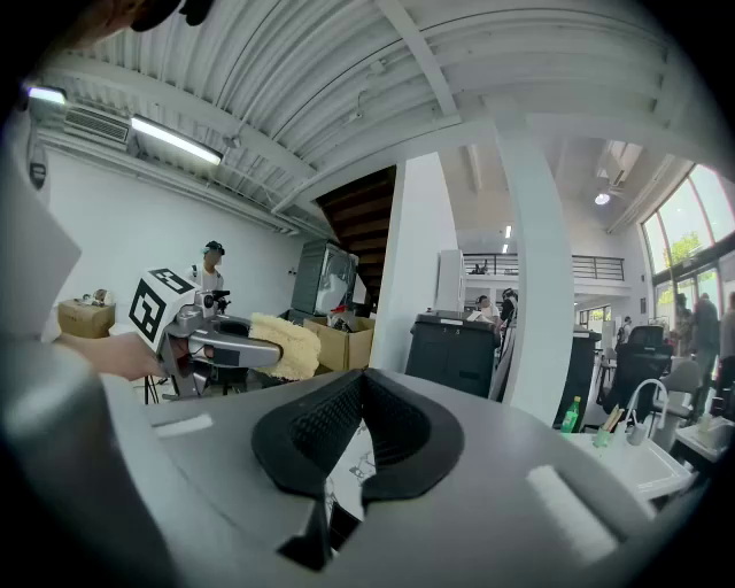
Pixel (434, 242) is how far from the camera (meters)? Estimated at 1.905 meters.
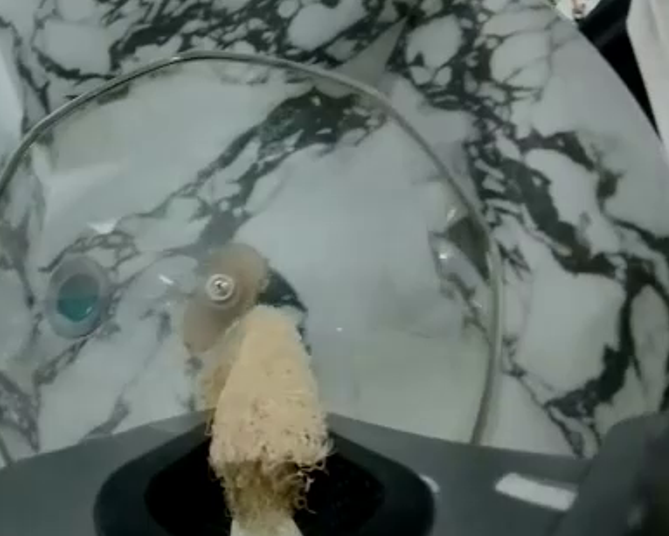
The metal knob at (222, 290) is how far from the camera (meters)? Estimated at 0.126 meters.
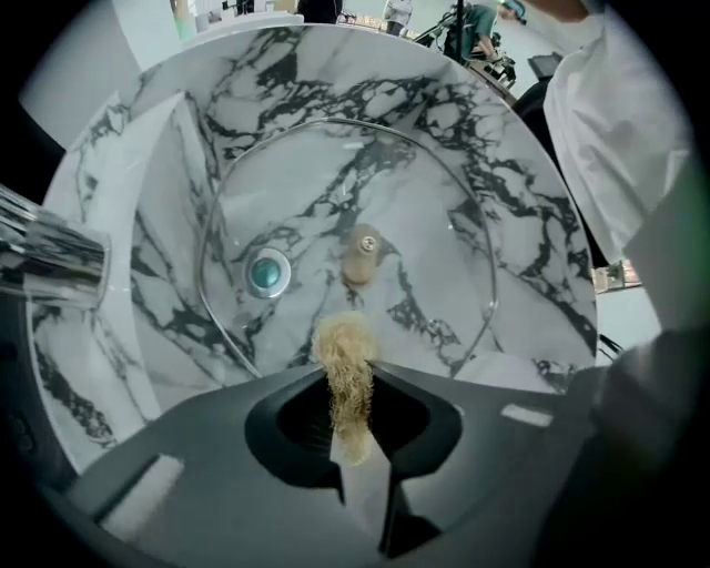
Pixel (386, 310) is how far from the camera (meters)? Estimated at 0.195 meters.
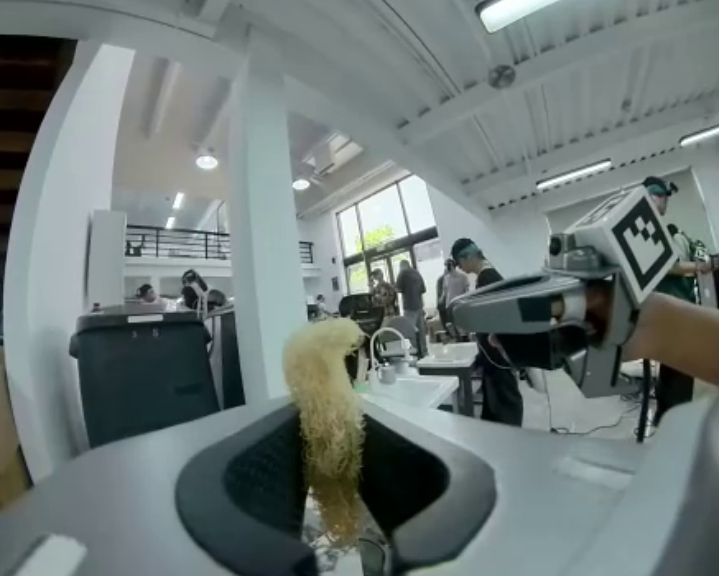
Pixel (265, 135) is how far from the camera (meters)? Estimated at 0.926 meters.
